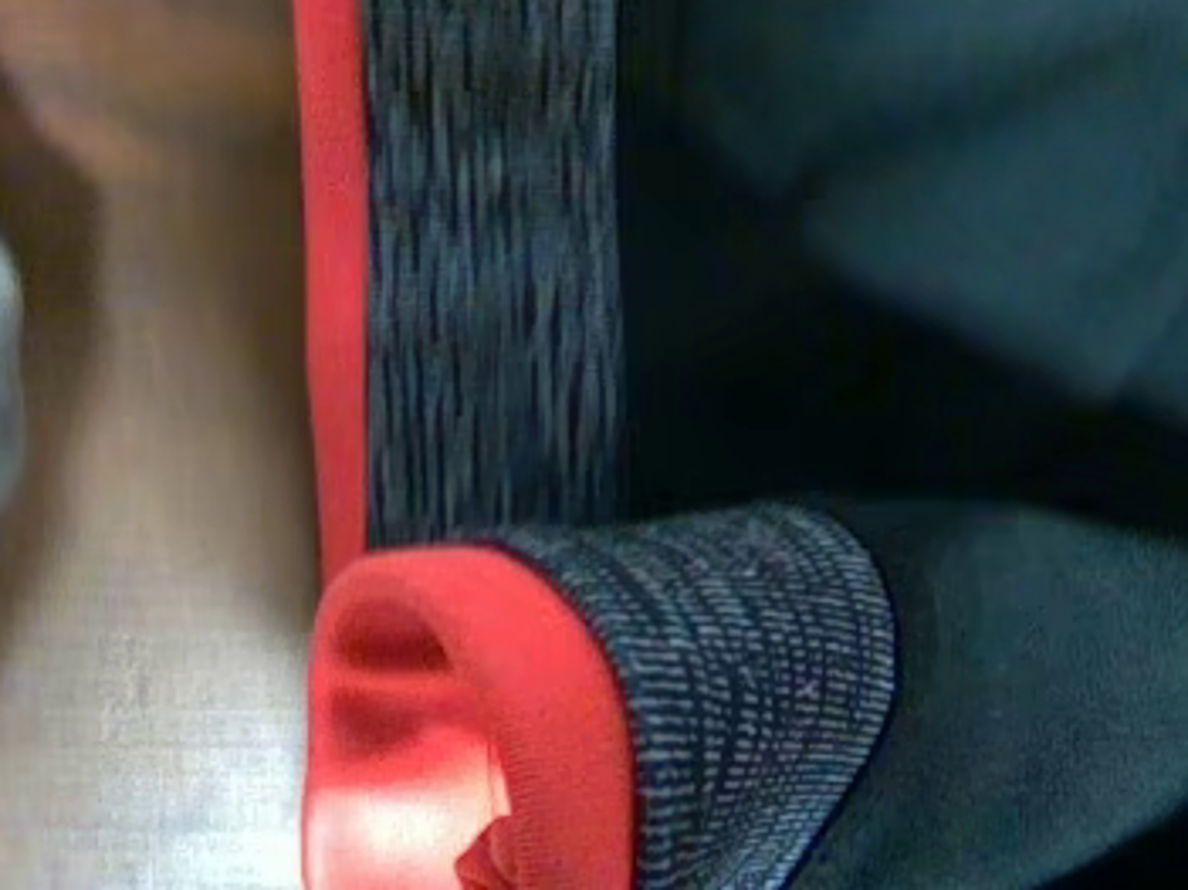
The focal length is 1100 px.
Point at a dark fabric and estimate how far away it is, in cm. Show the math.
Position in the image: (492, 52)
Edges: (372, 264), (613, 261)
Size in the image = √((613 - 372)² + (264 - 261)²) = 241 px
Real size ≈ 3.5 cm
Distance from the camera = focal length · real size / size in the image = 1100 · 3.5 / 241 = 16.0 cm
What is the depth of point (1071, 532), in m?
0.18
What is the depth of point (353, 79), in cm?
14.9
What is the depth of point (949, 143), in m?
0.17
